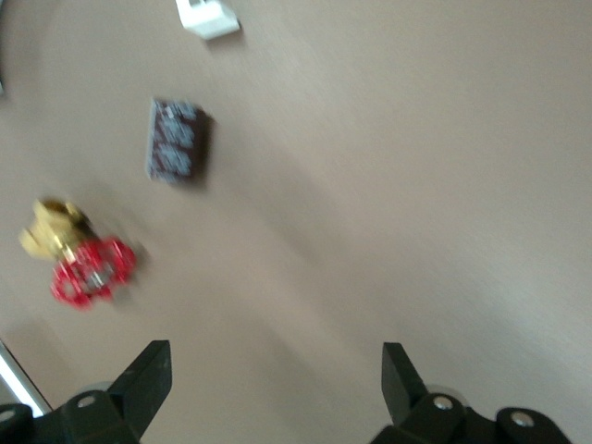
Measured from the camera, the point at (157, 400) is 137 millimetres away.
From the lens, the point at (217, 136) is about 233 millimetres away.
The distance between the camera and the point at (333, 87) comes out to 219 millimetres.
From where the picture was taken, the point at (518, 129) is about 208 millimetres away.
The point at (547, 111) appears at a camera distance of 205 millimetres.
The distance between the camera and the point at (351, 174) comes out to 225 millimetres.
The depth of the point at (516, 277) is 221 millimetres.
